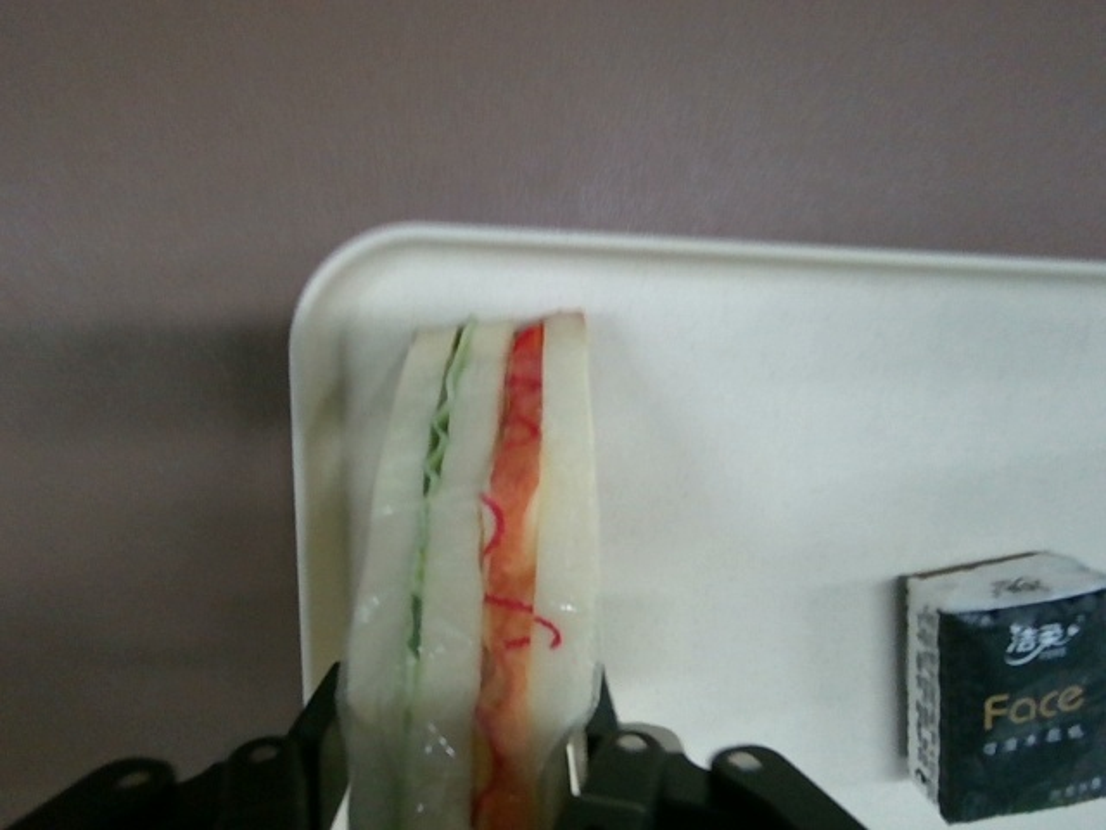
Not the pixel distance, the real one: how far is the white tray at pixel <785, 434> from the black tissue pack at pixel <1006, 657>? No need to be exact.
Straight-line distance, the white tray at pixel <785, 434> to the black tissue pack at pixel <1006, 657>: 0.08m.

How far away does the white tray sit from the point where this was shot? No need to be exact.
The depth at the white tray is 0.20m.

